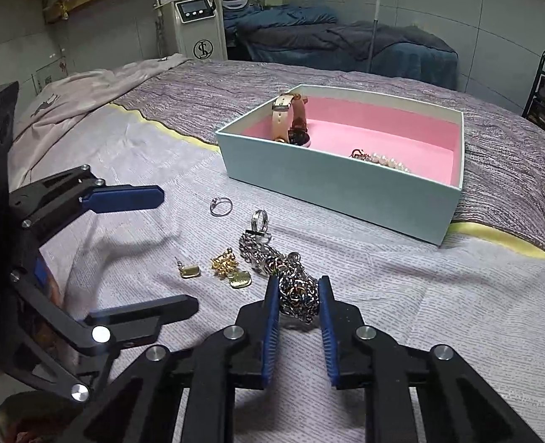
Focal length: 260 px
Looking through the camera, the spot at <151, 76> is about 62.7 cm away.
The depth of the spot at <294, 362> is 11.4 cm.
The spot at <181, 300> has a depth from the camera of 11.0 cm.
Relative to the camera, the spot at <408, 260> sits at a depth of 13.9 cm.
